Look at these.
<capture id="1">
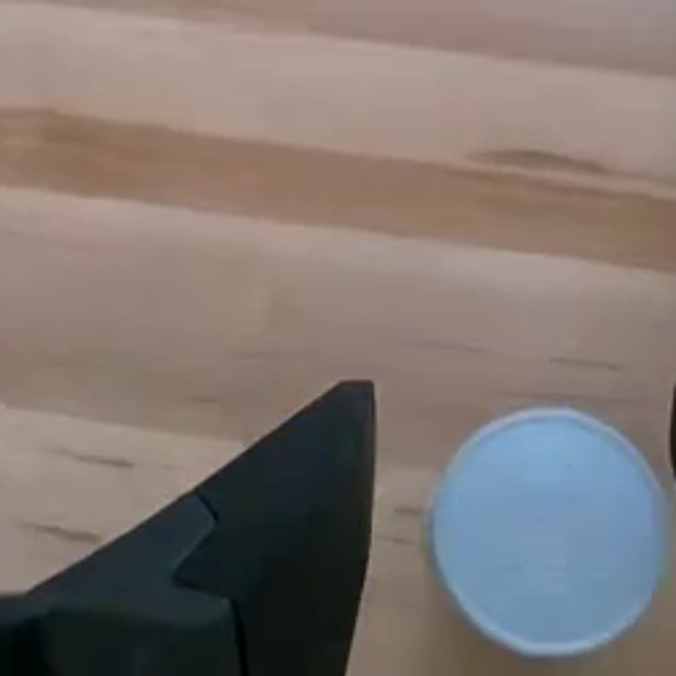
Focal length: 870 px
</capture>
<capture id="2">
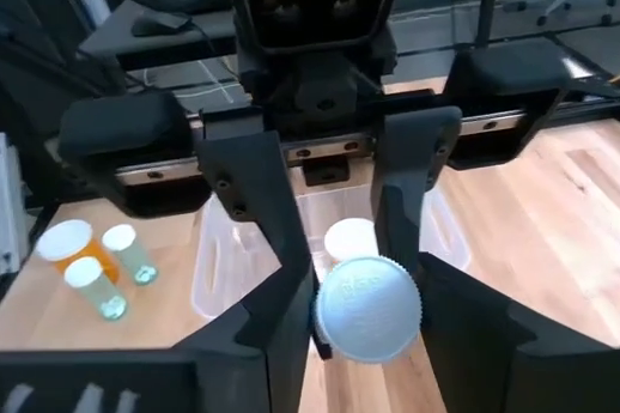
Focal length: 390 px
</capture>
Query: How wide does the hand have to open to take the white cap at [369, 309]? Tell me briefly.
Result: 25 mm or so.
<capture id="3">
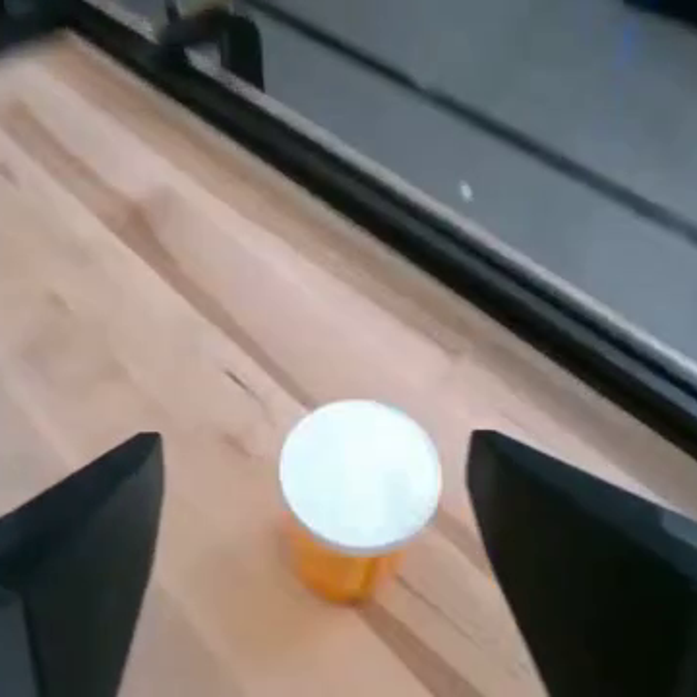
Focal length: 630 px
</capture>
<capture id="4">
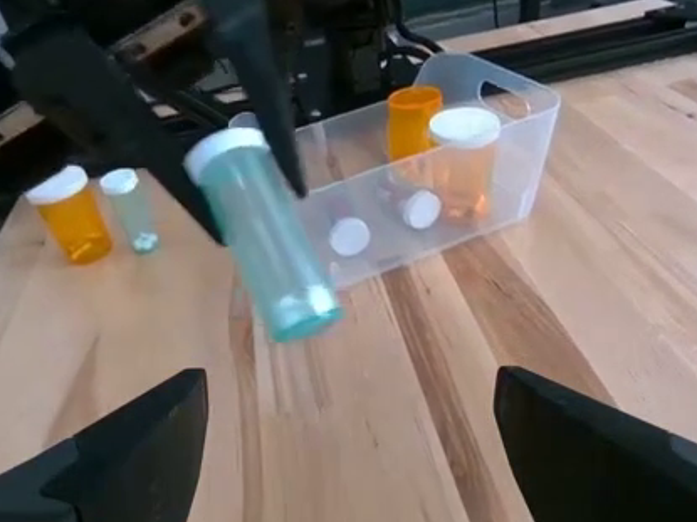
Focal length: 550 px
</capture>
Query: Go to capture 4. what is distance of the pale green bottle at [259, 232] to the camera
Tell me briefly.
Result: Approximately 165 mm.
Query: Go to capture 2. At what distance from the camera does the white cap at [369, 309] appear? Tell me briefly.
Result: Its depth is about 89 mm.
